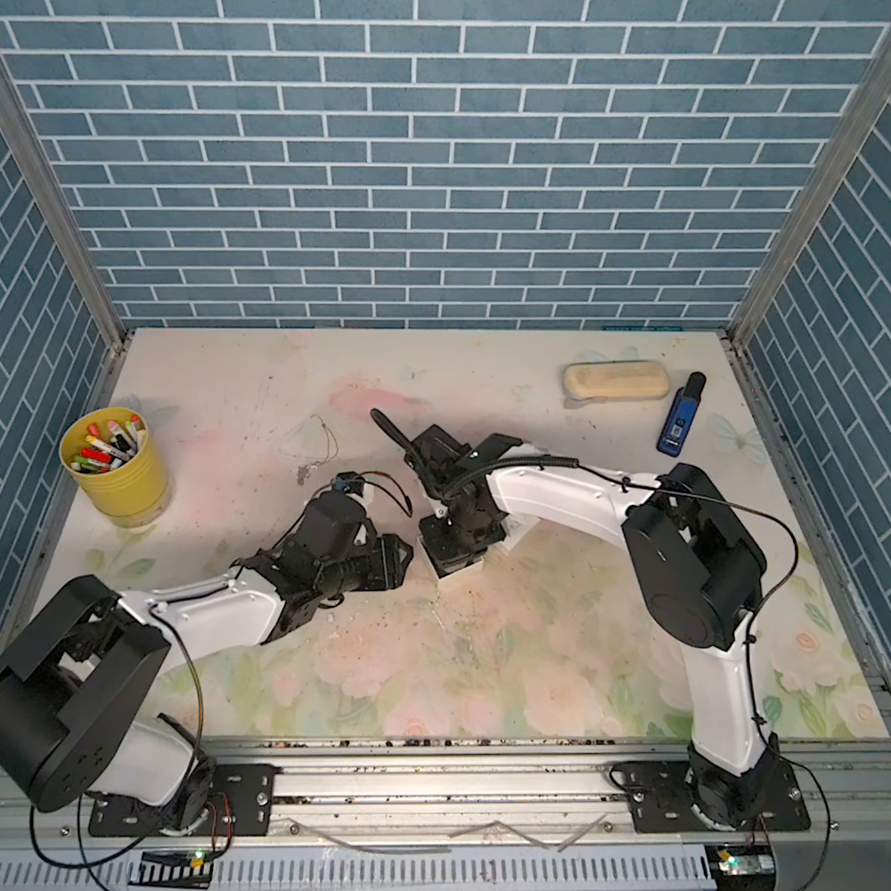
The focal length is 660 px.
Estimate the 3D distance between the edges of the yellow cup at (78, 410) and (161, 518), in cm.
19.3
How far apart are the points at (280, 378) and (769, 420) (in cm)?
88.2
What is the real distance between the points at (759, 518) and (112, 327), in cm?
111.0
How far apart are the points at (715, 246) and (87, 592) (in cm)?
108.7
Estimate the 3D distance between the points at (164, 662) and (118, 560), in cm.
54.1
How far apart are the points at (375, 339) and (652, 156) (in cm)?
55.8
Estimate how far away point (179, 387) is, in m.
1.16
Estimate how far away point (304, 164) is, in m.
1.01
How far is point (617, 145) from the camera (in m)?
0.98
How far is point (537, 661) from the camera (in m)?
0.86
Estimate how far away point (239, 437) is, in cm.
108.5
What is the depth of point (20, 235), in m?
0.97
